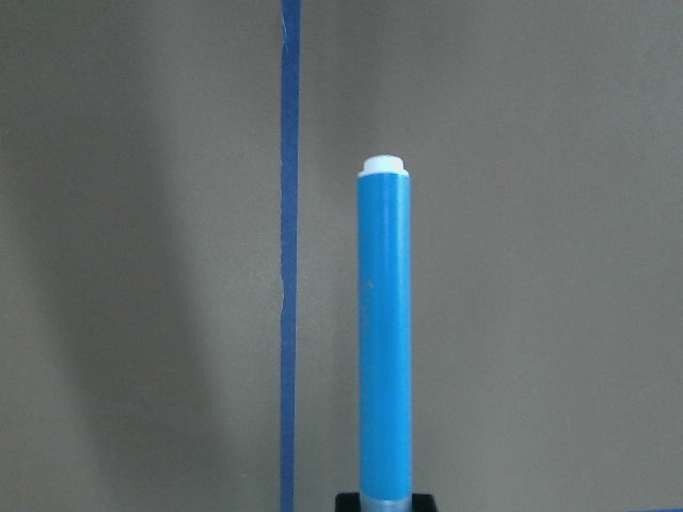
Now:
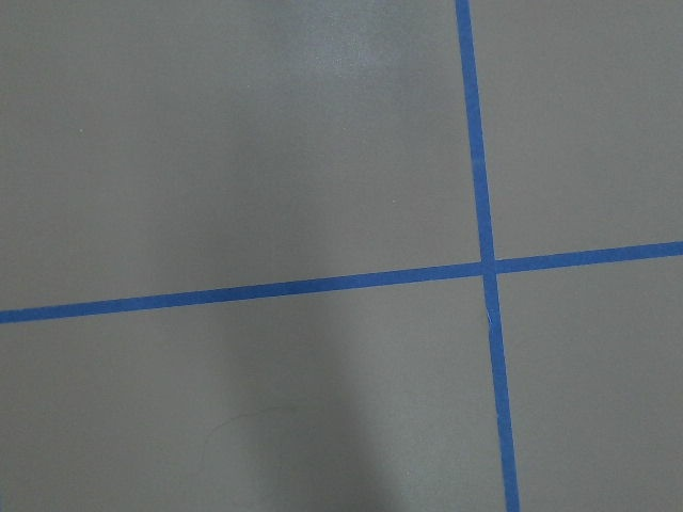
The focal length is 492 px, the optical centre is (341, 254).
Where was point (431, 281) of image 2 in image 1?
out of view
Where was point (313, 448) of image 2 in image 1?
[38, 182]
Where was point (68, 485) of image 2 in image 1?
out of view
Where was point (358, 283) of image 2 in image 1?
out of view
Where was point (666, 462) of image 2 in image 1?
[467, 239]
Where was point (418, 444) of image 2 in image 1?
[180, 190]
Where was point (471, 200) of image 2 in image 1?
out of view
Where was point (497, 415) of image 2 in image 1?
[283, 164]
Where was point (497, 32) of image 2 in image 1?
out of view
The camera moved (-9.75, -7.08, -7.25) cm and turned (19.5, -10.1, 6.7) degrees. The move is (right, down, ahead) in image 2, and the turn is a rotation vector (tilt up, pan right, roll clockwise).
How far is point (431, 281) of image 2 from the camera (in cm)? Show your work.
In image 1: out of view, so can't triangulate
Depth ~ 36.6 cm
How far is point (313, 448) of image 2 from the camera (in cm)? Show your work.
In image 1: (38, 182)
Lens distortion: small
With the camera's turn undone = (38, 182) rotated by (-19.5, 10.1, -6.7) degrees = (147, 379)
Parallax in x = 147 - 313 = -166 px
Pixels from centre = 147 - 341 = -194 px
Depth = (focal length * move right - pixels from centre * move ahead) / parallax = (492 * (-9.75) - (-194) * (-7.25)) / (-166) = (-4797 - 1406.5) / (-166) = -6203.5 / (-166) = 37.4 cm
